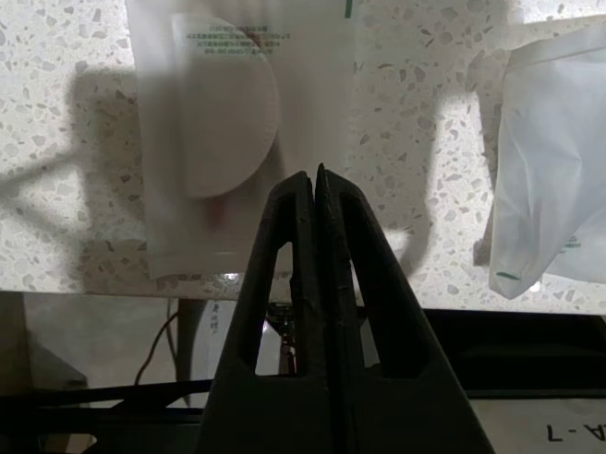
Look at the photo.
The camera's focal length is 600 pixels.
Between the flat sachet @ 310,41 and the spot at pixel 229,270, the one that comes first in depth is the flat sachet @ 310,41.
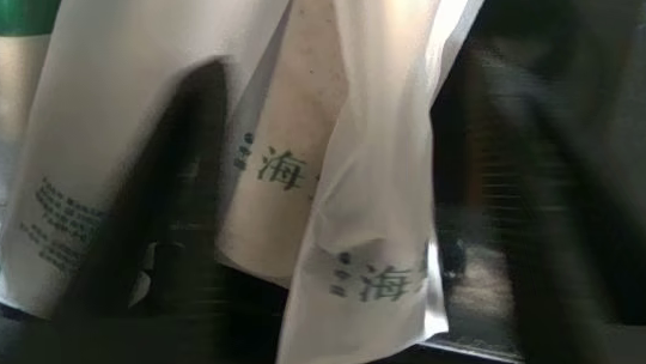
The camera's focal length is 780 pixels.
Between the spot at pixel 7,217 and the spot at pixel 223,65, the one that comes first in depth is the spot at pixel 223,65.
